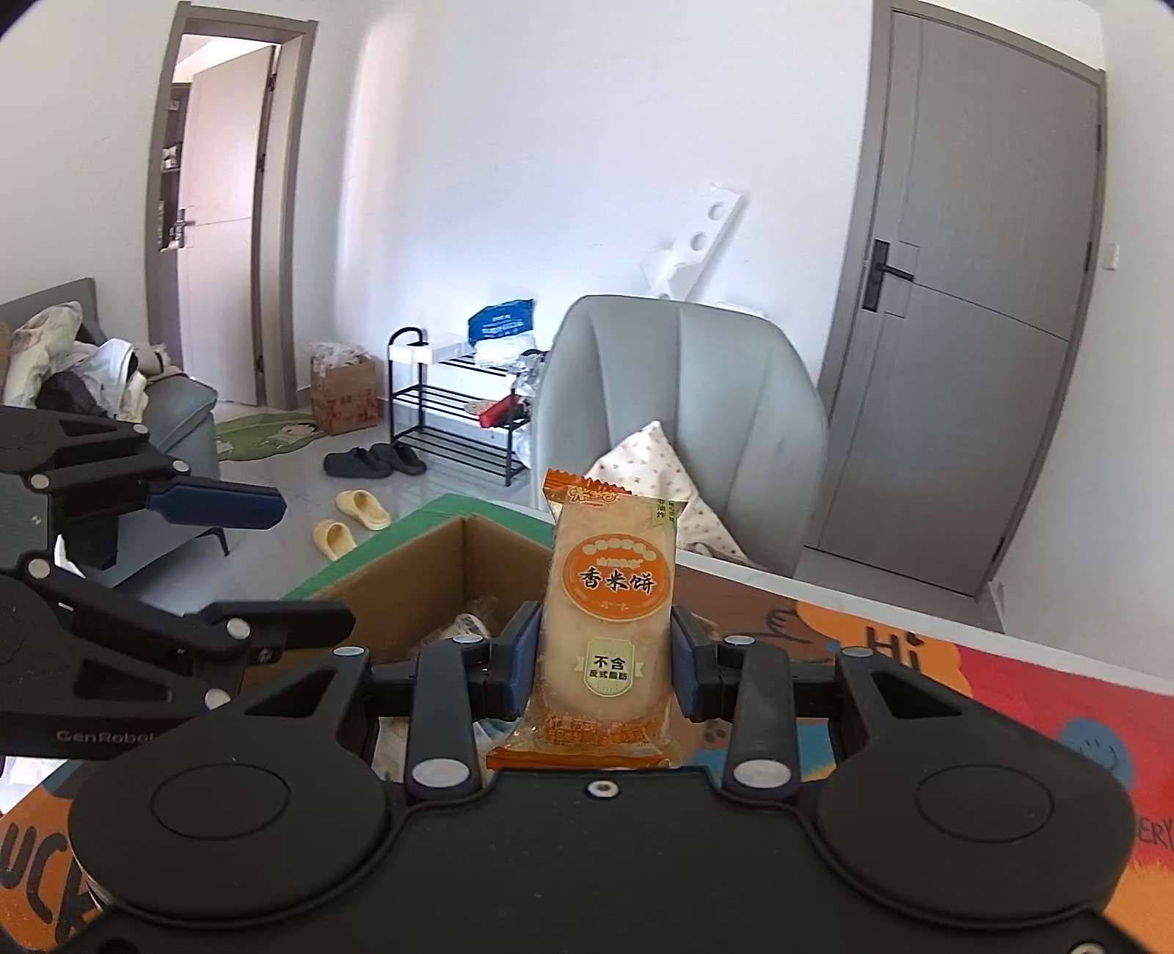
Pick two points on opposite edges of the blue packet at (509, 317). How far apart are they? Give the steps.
Real size ≈ 25.3 cm
Opposite edges: (468, 327), (533, 313)
Size in the image = √((533 - 468)² + (327 - 313)²) = 66 px
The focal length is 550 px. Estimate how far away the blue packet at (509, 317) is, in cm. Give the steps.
Depth = focal length × real size / size in the image = 550 × 25.3 / 66 = 210.8 cm
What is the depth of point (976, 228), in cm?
131.1
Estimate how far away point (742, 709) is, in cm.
7.5
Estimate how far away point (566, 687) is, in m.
0.118
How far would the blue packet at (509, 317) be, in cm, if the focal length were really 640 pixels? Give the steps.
Depth = focal length × real size / size in the image = 640 × 25.3 / 66 = 245.3 cm
